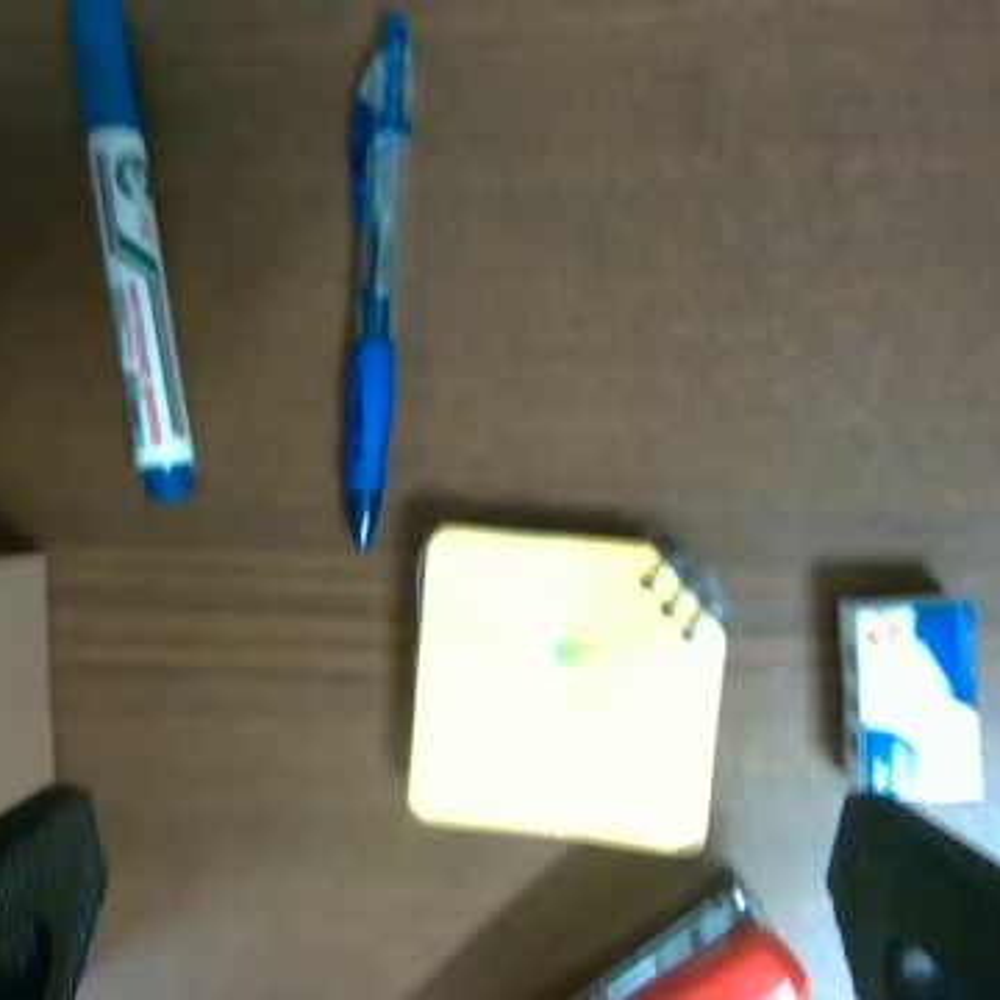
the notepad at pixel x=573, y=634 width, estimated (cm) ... 8
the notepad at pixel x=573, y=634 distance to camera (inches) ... 9
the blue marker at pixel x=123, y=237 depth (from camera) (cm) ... 24
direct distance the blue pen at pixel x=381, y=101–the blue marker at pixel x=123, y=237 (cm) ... 8
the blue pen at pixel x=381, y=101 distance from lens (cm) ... 24
